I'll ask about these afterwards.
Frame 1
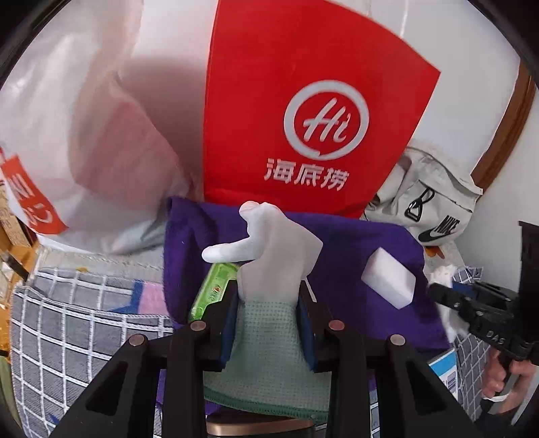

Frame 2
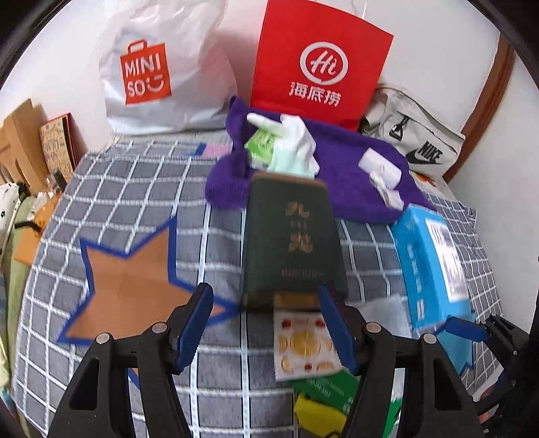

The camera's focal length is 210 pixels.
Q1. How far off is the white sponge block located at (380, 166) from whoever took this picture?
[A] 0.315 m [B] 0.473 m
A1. A

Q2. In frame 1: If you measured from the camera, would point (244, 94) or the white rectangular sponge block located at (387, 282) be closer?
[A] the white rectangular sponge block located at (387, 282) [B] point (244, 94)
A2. B

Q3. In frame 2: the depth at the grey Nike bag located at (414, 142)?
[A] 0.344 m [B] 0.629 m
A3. A

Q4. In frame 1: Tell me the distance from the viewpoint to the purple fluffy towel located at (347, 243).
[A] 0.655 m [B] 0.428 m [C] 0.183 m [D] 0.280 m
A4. D

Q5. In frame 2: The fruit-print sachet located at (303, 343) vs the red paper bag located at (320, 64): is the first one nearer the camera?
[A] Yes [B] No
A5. A

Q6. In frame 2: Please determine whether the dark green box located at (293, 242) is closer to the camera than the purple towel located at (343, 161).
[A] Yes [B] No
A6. A

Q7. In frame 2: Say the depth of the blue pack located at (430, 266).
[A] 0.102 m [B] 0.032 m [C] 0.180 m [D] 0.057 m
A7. C

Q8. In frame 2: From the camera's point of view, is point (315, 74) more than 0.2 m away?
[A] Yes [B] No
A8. A

